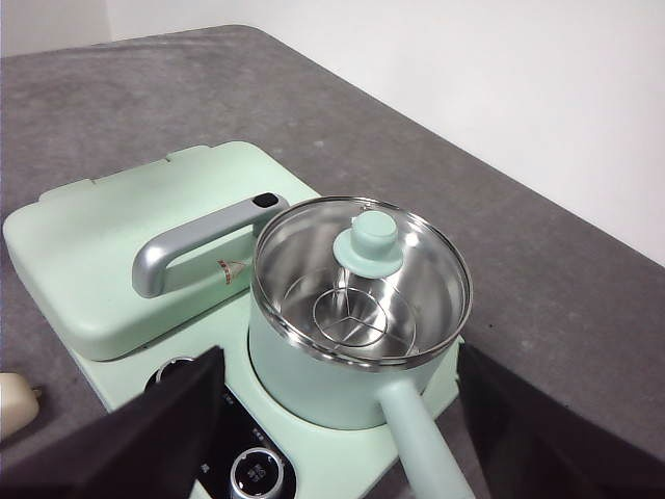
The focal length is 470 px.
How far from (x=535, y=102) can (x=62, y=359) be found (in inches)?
25.92

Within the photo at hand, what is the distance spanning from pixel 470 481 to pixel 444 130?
570 mm

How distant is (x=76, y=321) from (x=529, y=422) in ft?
1.085

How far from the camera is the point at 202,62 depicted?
83.6 centimetres

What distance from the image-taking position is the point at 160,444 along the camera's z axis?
3.42 inches

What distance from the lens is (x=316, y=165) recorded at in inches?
26.47

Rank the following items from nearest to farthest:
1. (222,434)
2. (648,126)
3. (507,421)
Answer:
(507,421)
(222,434)
(648,126)

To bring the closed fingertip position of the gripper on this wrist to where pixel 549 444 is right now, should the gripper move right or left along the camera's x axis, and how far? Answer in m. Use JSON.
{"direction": "right", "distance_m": 0.033}

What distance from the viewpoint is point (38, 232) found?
37.8cm

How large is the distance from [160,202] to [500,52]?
20.71 inches

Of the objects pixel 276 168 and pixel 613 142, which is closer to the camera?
pixel 276 168

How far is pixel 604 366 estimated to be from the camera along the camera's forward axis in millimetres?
498

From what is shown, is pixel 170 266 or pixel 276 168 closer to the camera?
pixel 170 266

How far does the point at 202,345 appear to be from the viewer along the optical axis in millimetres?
368

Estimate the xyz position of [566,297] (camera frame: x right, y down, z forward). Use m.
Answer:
(0.271, 0.060, 0.565)

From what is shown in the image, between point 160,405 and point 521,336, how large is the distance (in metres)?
0.483

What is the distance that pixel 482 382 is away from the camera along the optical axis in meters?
0.101

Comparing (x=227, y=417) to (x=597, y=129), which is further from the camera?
(x=597, y=129)

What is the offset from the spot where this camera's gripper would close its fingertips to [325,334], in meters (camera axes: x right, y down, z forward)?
(-0.012, 0.034, 0.219)

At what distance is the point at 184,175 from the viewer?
1.530 feet

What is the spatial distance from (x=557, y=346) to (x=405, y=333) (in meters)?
0.224

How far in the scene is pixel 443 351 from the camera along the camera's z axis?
30.5 centimetres

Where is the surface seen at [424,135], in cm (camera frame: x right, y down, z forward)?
(14.1, -18.9, 79.1)

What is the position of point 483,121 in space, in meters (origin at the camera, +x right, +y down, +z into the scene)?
(0.225, -0.200, 0.741)

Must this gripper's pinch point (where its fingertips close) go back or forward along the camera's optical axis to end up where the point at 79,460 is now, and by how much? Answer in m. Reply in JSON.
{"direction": "back", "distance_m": 0.051}

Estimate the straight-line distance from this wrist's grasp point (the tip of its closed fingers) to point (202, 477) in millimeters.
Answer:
228

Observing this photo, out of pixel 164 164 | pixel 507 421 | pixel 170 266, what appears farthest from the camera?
pixel 164 164
